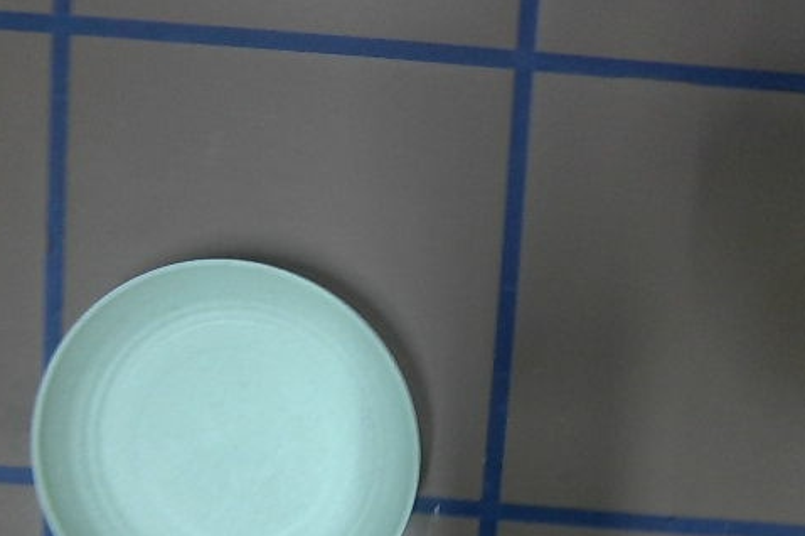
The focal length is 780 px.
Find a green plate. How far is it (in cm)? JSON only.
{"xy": [228, 445], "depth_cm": 46.4}
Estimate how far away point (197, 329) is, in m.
0.453
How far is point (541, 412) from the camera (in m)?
0.455
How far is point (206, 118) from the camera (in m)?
0.448
